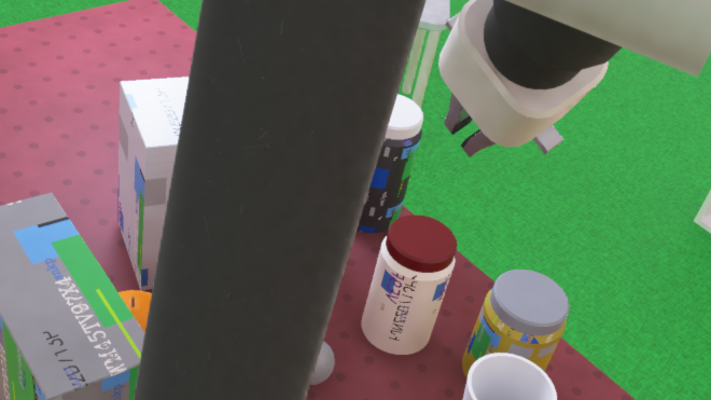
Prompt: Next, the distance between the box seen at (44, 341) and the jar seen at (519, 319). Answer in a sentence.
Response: The direct distance between the box seen at (44, 341) and the jar seen at (519, 319) works out to 38.0 centimeters.

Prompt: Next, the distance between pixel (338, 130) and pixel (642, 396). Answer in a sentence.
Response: The direct distance between pixel (338, 130) and pixel (642, 396) works out to 192.3 centimeters.

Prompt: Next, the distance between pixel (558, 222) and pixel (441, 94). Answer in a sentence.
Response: The direct distance between pixel (558, 222) and pixel (441, 94) works out to 62.5 centimeters.

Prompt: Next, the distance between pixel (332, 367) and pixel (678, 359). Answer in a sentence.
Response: The direct distance between pixel (332, 367) and pixel (678, 359) works out to 158.8 centimeters.

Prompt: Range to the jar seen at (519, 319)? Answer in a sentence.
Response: Measured from the camera, the jar seen at (519, 319) is 73.6 centimeters away.

